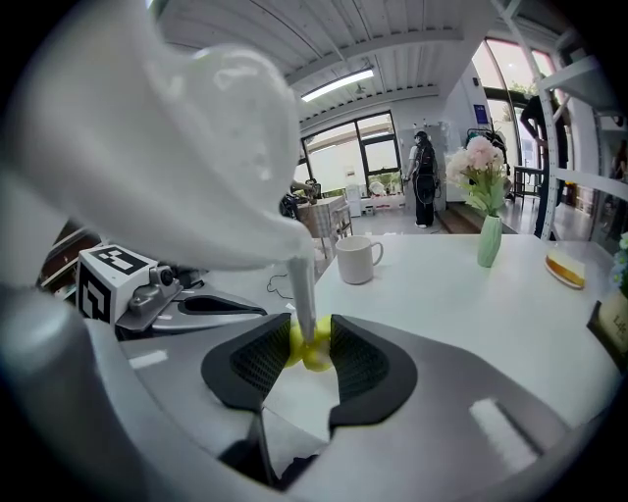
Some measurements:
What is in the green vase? pale pink flowers
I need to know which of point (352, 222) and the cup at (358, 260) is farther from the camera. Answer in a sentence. I'd go with point (352, 222).
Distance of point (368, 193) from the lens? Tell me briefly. Close to 3.71 m.
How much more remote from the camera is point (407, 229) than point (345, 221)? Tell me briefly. Something like 0.38 m.
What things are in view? A white mug, a vase of flowers, a white table, a gripper, a marker cube, windows and people in the background.
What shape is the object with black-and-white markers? cube
